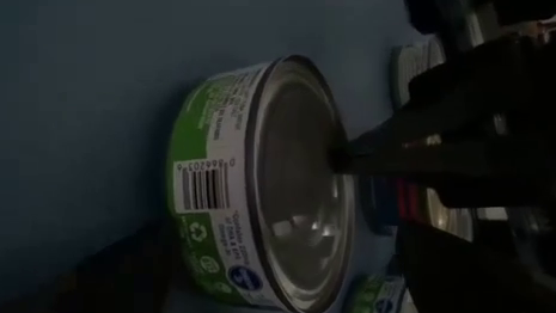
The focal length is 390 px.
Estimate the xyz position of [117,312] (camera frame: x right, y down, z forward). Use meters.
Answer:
(-0.030, 0.029, 0.068)

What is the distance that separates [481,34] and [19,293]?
7.88 inches

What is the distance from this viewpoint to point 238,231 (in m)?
0.108

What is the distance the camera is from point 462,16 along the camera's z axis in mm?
187

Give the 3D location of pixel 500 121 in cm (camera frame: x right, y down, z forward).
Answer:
(9.2, -1.5, 16.7)

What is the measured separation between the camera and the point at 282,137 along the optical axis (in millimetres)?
126

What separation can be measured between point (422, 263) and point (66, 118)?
0.097 meters

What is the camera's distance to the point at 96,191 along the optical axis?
4.14 inches

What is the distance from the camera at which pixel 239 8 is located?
16.5 centimetres

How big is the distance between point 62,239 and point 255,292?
56 millimetres

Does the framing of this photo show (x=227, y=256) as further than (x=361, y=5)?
No

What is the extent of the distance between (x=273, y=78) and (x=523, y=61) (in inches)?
4.45

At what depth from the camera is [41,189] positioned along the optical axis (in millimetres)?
92

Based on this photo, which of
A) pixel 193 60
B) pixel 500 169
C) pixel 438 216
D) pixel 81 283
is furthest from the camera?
pixel 438 216

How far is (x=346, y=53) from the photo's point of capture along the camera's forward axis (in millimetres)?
263

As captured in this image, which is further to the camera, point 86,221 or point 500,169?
point 500,169

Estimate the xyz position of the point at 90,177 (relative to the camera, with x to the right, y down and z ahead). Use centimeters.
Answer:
(-5.2, 0.6, 10.4)

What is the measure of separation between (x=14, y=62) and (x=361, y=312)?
0.206m

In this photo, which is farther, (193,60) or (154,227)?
(193,60)

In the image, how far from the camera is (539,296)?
6.5 cm

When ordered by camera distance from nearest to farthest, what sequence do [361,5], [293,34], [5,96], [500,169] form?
[5,96], [500,169], [293,34], [361,5]

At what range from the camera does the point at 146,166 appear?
0.120 meters

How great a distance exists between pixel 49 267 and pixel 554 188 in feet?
0.614
